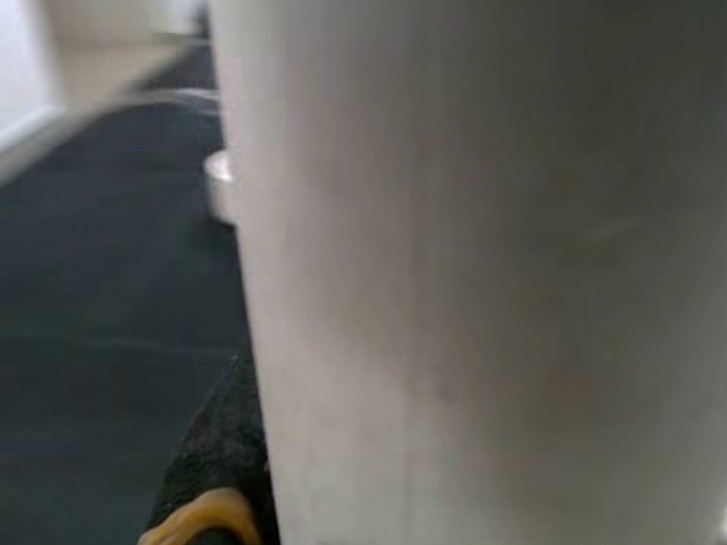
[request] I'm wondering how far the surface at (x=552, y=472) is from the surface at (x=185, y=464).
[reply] ~4 centimeters.
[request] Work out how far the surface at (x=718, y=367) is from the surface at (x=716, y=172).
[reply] ~2 centimeters.
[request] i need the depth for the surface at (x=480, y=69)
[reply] ~4 centimeters.
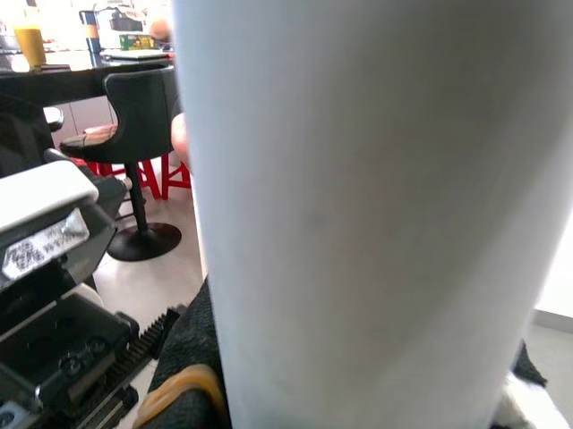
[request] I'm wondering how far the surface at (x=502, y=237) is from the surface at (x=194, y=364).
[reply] ~5 centimeters.
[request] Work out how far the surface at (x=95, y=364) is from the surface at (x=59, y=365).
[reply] ~1 centimeter.
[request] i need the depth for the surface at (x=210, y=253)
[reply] ~6 centimeters.
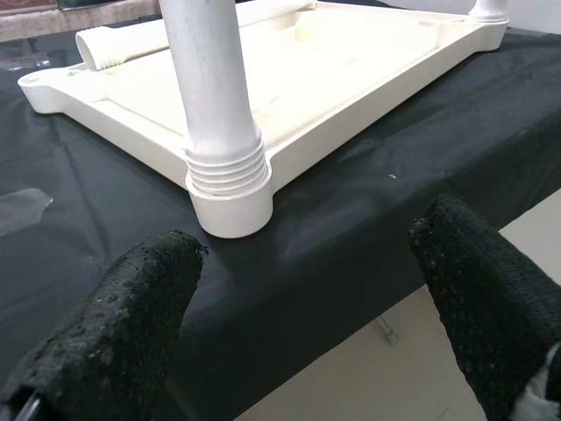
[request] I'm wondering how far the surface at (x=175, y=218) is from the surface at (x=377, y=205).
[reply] ~15 centimeters.
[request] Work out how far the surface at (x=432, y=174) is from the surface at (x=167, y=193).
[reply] ~21 centimeters.
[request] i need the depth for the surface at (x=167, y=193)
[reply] ~29 centimeters.
